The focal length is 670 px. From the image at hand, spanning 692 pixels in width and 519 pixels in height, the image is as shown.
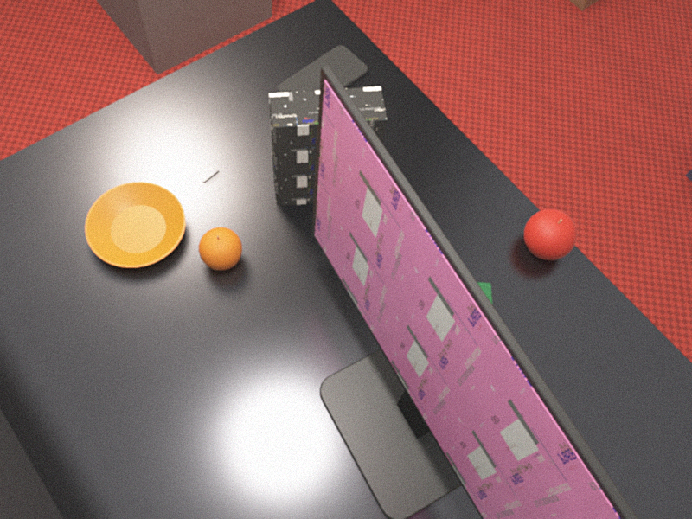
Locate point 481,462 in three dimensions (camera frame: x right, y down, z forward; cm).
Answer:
(14.1, 21.2, 69.5)

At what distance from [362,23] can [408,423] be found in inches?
68.23

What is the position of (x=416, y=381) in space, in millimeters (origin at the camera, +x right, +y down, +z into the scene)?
(83, 143, 780)

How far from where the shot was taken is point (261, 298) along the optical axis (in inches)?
39.99

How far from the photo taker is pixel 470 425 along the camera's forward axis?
67.5cm

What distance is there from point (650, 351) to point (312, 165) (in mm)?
590

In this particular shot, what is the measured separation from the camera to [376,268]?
733mm

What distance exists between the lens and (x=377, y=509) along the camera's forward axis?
35.29 inches

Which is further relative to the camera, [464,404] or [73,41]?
[73,41]

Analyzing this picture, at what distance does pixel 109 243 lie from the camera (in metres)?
1.029

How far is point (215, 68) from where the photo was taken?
3.941ft

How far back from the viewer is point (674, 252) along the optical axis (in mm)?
2005

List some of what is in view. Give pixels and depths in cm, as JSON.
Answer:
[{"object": "plate", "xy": [135, 224], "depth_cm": 105.1}, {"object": "monitor", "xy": [435, 354], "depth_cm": 68.0}]

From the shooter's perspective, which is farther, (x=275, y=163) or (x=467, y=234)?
(x=467, y=234)

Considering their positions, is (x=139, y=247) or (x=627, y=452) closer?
(x=627, y=452)

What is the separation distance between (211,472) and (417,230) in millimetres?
509

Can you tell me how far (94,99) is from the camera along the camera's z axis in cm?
209.5

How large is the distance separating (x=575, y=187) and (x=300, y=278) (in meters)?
1.335
